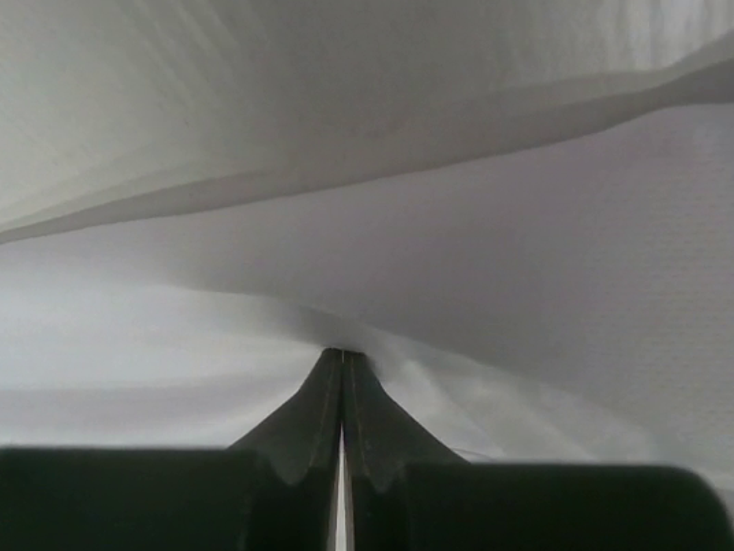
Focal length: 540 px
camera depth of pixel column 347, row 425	3.8 in
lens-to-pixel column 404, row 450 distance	3.0 in
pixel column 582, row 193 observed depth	3.5 in
